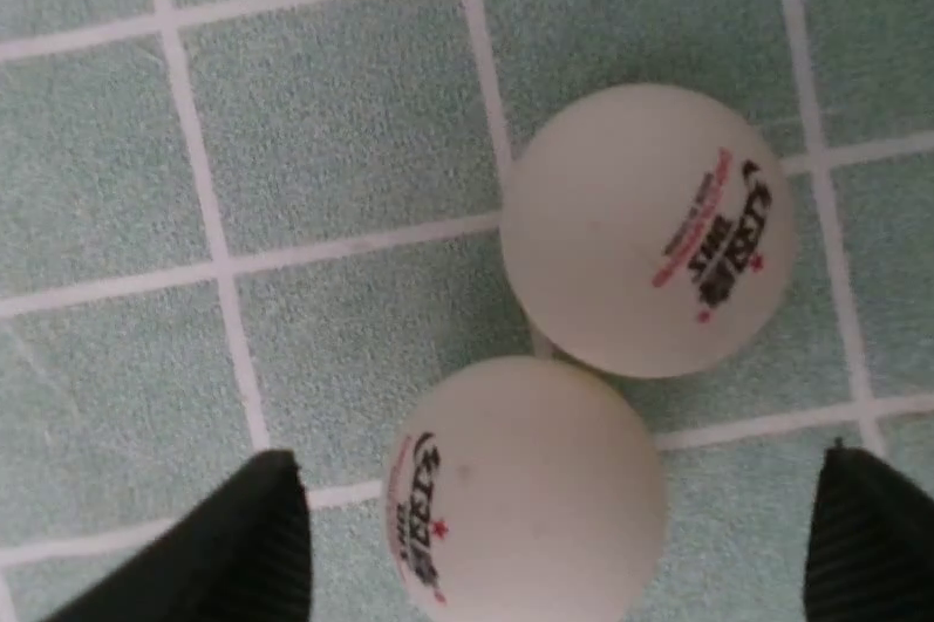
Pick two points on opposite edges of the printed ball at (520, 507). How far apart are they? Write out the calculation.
Actual size ≈ 3.7 cm
Edges: (386, 507), (666, 507)
Size in the image = 666 − 386 = 280 px
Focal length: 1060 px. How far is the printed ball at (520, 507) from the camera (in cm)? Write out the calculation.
Depth = focal length × actual size ÷ size in the image = 1060 × 3.7 ÷ 280 = 14.0 cm
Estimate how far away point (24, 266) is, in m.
0.172
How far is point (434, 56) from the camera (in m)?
0.165
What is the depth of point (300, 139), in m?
0.168
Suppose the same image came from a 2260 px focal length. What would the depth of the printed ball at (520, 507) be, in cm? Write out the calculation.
Depth = focal length × actual size ÷ size in the image = 2260 × 3.7 ÷ 280 = 29.9 cm
